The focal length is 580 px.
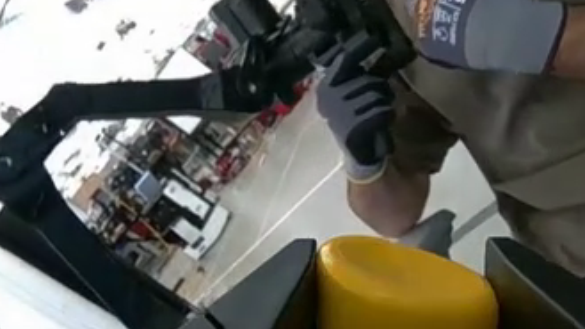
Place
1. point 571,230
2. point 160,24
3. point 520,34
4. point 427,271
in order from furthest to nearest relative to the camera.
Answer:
point 160,24 → point 571,230 → point 520,34 → point 427,271

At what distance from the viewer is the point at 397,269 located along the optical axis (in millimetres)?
97

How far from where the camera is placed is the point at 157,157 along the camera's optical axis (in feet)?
18.029

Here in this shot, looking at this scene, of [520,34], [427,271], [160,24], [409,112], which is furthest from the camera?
[160,24]

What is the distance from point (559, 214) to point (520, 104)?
131 millimetres

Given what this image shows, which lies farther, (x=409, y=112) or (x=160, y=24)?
(x=160, y=24)

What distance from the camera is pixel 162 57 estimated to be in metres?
4.919

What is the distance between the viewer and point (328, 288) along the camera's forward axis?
9.2 centimetres

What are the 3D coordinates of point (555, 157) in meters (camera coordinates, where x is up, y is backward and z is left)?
(0.008, -0.589, -0.281)

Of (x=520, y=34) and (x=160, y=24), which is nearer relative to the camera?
(x=520, y=34)

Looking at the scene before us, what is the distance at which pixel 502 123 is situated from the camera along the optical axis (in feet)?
2.035

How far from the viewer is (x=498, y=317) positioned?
0.302 feet

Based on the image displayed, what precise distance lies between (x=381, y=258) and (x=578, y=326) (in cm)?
3.8

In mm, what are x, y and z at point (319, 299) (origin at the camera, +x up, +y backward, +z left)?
(-22, -95, -5)

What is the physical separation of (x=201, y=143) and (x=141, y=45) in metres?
1.244

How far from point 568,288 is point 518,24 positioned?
396 mm

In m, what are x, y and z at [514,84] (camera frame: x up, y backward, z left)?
(0.084, -0.586, -0.235)

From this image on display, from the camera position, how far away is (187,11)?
488.8 cm

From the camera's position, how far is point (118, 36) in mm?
4726

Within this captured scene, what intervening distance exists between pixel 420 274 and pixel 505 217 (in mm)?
669

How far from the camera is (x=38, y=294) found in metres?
4.061

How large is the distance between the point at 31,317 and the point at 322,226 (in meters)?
2.061
